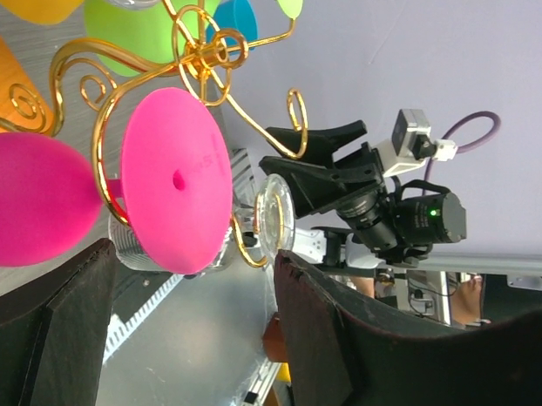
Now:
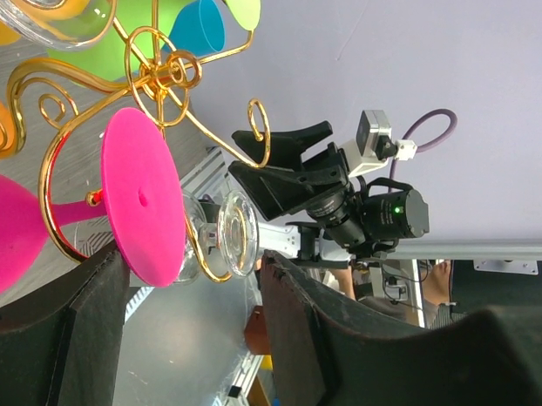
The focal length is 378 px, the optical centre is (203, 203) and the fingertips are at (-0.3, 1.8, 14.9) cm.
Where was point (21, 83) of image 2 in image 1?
[64, 63]
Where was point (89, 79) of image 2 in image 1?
[132, 59]
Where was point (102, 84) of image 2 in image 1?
[145, 64]
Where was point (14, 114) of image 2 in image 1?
[54, 96]
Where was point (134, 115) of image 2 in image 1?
[176, 93]
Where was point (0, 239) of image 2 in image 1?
[52, 208]
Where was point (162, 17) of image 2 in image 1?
[207, 1]
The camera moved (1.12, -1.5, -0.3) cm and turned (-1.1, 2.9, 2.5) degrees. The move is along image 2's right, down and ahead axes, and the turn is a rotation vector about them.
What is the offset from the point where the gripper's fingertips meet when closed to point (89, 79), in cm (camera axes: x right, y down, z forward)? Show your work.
In image 1: (132, 59)
Lens distortion: small
With the camera's turn undone = (132, 59) rotated by (1.1, -2.9, -2.5) degrees = (105, 53)
Parallax in y = 53 - 79 = -26 px
Pixels from centre = 53 - 203 = -150 px
Depth = (focal length · move down - pixels from centre · move ahead) / parallax = (378 · (-1.5) - (-150) · (-0.3)) / (-26) = (-567 - 45) / (-26) = -612 / (-26) = 23.5 cm
Right of the camera = (x - centre x) · depth / focal length = (89 - 203) · 23.5 / 378 = -7.1 cm
Down from the camera = (y - centre y) · depth / focal length = (79 - 203) · 23.5 / 378 = -7.7 cm
Offset = (right, down, depth) - fingertips = (-7.1, -7.7, 23.5) - (-0.3, 1.8, 14.9) = (-6.8, -9.5, 8.6) cm
Would the fingertips close on that exact spot? no
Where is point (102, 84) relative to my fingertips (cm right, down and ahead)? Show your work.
In image 1: (145, 64)
Lens distortion: small
With the camera's turn undone = (145, 64) rotated by (1.1, -2.9, -2.5) degrees = (118, 57)
Parallax in y = 57 - 84 = -27 px
Pixels from centre = 57 - 203 = -146 px
Depth = (focal length · move down - pixels from centre · move ahead) / parallax = (378 · (-1.5) - (-146) · (-0.3)) / (-27) = (-567 - 43.8) / (-27) = -610.8 / (-27) = 22.6 cm
Right of the camera = (x - centre x) · depth / focal length = (102 - 203) · 22.6 / 378 = -6.0 cm
Down from the camera = (y - centre y) · depth / focal length = (84 - 203) · 22.6 / 378 = -7.1 cm
Offset = (right, down, depth) - fingertips = (-6.0, -7.1, 22.6) - (-0.3, 1.8, 14.9) = (-5.7, -8.9, 7.7) cm
Would the fingertips close on that exact spot? no
